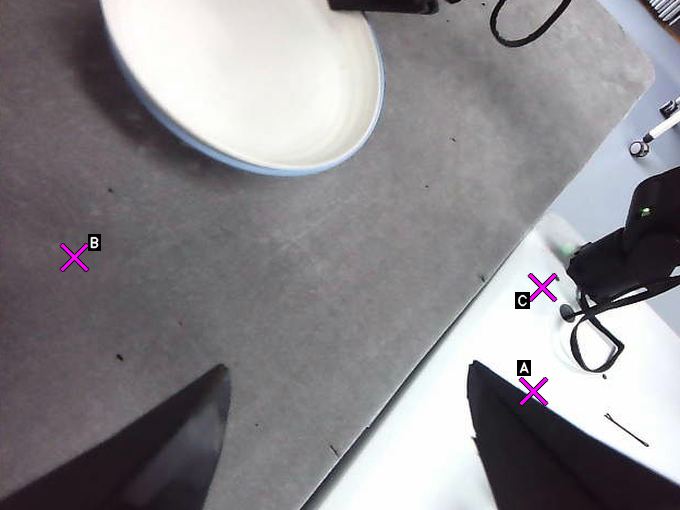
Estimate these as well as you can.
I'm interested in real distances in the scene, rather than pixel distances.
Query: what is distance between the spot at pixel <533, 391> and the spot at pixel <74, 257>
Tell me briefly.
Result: Straight line: 0.383 meters.
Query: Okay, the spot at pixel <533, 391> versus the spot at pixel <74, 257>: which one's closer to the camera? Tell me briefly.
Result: It looks like the spot at pixel <74, 257> is nearer.
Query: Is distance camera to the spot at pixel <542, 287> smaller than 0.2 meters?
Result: No.
